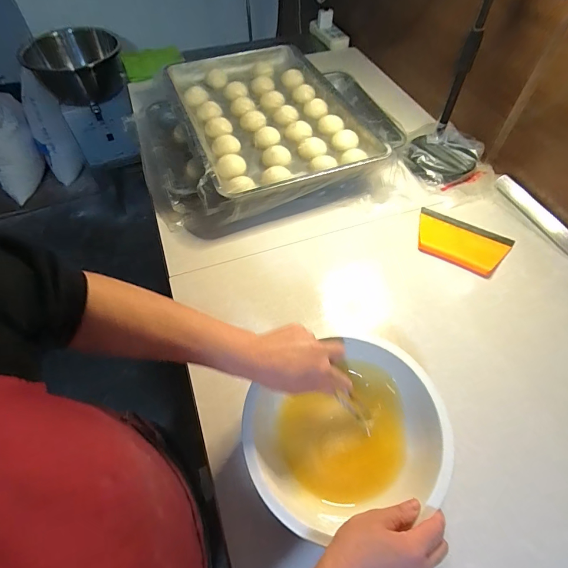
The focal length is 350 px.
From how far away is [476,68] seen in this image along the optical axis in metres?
0.864

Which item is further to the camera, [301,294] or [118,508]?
[301,294]

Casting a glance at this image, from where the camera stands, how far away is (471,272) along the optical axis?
689 millimetres

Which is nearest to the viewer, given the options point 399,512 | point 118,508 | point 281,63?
point 118,508

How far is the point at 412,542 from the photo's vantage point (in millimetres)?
347

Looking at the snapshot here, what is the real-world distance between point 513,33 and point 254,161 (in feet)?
2.026

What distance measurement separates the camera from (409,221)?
2.515 feet

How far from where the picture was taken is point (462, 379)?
563mm

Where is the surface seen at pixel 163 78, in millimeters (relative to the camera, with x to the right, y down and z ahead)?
(-349, -595, 1011)

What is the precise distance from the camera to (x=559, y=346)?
589 mm

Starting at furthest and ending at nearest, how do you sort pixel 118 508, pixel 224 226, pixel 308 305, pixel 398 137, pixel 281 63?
pixel 281 63 > pixel 398 137 > pixel 224 226 > pixel 308 305 > pixel 118 508

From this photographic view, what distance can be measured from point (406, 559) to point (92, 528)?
0.967 ft

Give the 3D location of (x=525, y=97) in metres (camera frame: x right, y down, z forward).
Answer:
(0.511, -0.395, 0.739)

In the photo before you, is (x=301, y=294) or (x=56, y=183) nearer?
(x=301, y=294)

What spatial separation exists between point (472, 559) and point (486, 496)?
0.078 meters

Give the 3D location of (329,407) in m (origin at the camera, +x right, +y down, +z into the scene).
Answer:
(0.067, 0.182, 0.514)

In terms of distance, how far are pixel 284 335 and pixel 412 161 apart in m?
0.650

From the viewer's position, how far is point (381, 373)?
1.688ft

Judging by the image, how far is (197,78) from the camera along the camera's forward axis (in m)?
1.024

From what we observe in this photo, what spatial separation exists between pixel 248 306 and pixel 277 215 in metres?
0.248

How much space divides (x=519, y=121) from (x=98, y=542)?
3.301ft

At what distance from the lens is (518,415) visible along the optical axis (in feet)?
1.731

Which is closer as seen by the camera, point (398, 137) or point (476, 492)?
point (476, 492)
